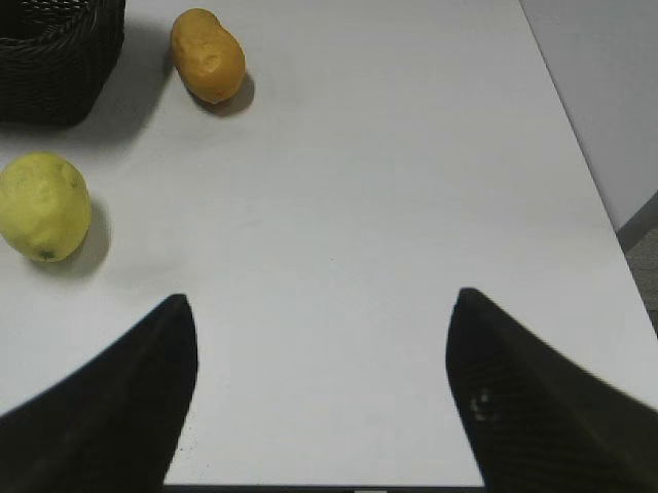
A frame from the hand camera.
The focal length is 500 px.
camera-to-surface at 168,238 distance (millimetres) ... 423
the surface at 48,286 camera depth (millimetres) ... 396
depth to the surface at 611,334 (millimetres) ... 377
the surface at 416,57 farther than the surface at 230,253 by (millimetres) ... 174
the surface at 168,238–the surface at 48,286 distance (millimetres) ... 95
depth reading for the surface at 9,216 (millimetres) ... 366
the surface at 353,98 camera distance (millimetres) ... 541
